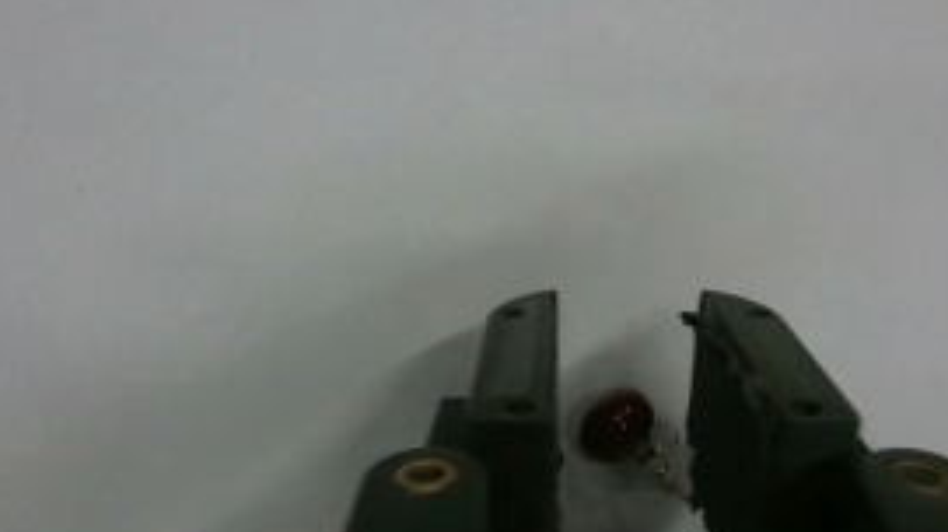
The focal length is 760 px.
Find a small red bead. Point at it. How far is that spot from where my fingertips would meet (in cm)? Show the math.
Where the fingertips would meet: at (621, 383), depth ≈ 11.4 cm
Small red bead: at (620, 414), depth ≈ 11.4 cm
Forward = object depth - fingertip depth = 11.4 - 11.4 = 0.0 cm
Right of the fingertips ≈ 0.0 cm
Down from the fingertips ≈ 0.5 cm
Straight-line distance = √(forward² + right² + down²) = √(0.0² + 0.0² + 0.5²) = 0.5 cm
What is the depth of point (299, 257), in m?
0.121
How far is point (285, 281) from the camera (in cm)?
11.9
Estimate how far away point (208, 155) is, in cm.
12.6
